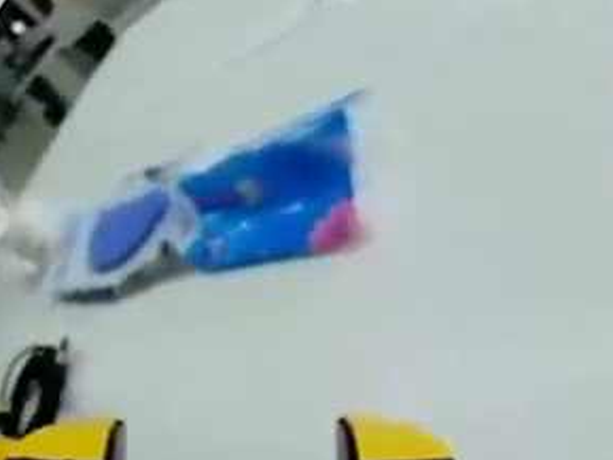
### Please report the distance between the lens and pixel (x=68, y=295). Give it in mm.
Approx. 391 millimetres

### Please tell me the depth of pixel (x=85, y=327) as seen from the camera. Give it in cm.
Approx. 34.1 centimetres

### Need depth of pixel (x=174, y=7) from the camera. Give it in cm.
Approx. 84.5 centimetres

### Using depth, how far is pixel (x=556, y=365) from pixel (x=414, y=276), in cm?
Approx. 7.8 centimetres

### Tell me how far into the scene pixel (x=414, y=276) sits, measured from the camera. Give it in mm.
Approx. 200 millimetres

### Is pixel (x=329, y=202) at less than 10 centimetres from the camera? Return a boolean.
False

